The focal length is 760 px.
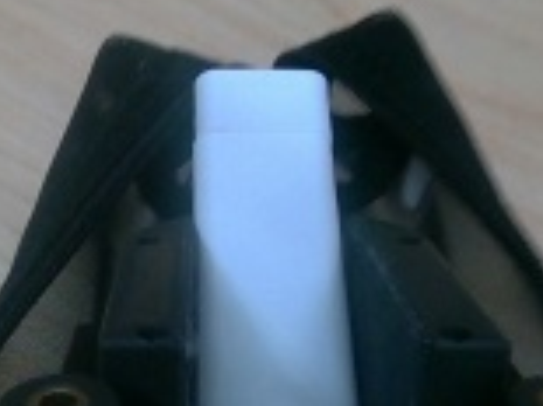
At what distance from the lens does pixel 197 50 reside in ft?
0.750

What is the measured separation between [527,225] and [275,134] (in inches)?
4.43

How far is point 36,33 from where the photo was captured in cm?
23.1

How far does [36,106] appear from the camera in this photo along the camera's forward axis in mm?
216

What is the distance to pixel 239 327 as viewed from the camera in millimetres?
94

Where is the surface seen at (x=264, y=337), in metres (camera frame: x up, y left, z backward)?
(-0.017, 0.001, -0.094)

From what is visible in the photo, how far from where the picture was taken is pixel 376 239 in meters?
0.098

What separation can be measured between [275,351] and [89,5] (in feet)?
0.573

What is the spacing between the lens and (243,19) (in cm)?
23.5

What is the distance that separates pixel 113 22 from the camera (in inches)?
9.20

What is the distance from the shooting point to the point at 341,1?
9.45 inches

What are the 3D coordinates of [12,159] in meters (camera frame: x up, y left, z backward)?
(0.012, 0.072, -0.207)

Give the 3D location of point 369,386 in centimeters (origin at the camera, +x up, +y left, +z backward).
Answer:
(-2.1, -1.1, -8.9)

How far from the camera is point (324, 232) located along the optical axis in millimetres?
101

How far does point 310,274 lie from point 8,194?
0.128m
